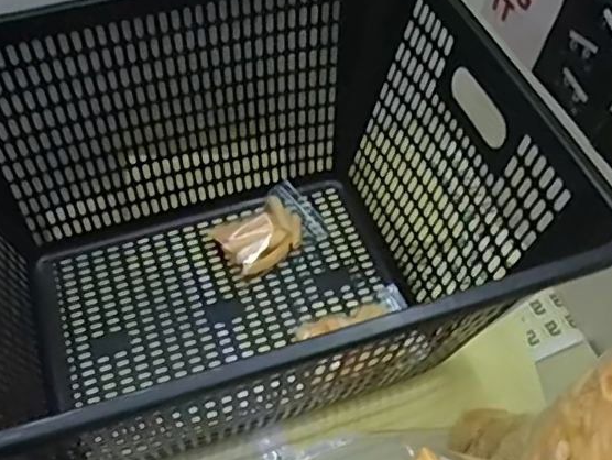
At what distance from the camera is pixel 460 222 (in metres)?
0.706

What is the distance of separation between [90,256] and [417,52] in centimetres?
47.5

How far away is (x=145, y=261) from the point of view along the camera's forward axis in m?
0.816

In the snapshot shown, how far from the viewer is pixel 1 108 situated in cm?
66.2

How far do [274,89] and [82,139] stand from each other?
243mm

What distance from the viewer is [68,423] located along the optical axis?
37.7 centimetres

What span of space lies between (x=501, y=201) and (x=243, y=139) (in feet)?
1.149

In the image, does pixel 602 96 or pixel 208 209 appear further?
pixel 208 209

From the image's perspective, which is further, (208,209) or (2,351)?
(208,209)

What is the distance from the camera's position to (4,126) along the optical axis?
0.678 m

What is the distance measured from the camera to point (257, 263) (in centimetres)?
82.1

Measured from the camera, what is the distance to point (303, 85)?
806mm

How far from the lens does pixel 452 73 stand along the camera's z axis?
0.667m

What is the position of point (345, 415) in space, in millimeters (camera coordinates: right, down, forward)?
(43, 212, 719)

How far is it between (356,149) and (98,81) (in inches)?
13.68

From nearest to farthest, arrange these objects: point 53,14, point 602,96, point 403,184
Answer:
1. point 53,14
2. point 602,96
3. point 403,184

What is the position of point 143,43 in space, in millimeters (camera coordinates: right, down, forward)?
(-178, -203, 689)

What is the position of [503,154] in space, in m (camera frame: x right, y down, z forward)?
(0.183, -0.070, 0.618)

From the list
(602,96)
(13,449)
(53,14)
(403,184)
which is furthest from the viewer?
(403,184)

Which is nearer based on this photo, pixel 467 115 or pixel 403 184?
pixel 467 115

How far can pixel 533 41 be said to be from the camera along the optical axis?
77.4 cm

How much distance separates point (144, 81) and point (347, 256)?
33.7 cm

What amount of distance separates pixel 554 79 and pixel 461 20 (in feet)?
0.587
